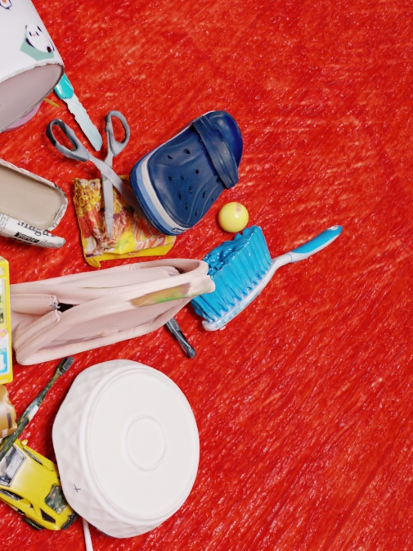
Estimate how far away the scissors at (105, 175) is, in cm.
88.9
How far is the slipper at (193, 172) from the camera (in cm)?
91.8
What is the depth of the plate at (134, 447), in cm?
87.1
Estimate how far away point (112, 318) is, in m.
0.74
